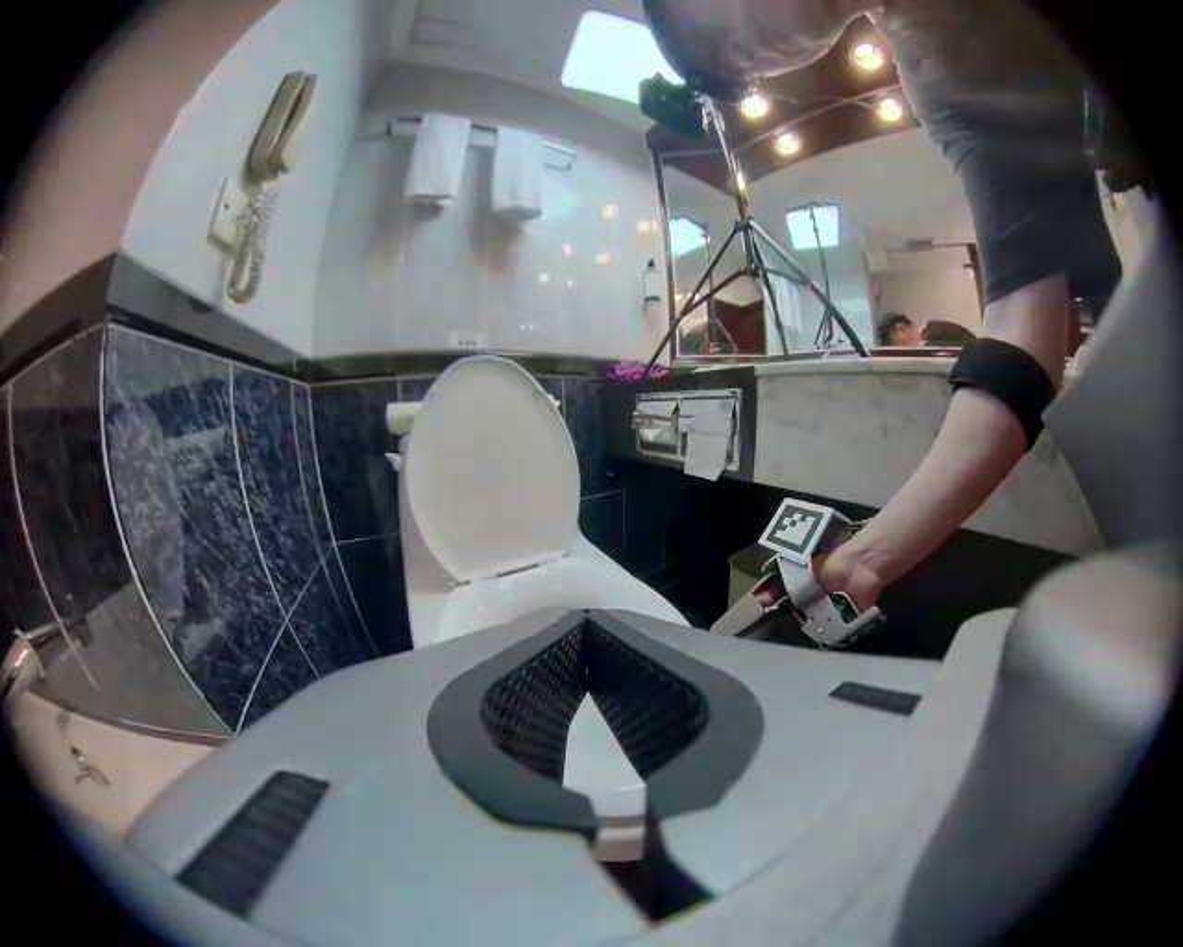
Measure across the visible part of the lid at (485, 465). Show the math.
Physical span ≈ 34.2 cm
Edges: (407, 487), (570, 443)
Span in pixels = √((570 − 407)² + (487 − 443)²) = 169 px
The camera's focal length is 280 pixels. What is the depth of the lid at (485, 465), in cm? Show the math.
Distance = focal length × physical span / span in pixels = 280 × 34.2 / 169 = 56.7 cm
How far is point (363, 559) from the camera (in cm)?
62.4
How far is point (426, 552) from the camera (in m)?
0.473
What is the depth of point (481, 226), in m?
0.622
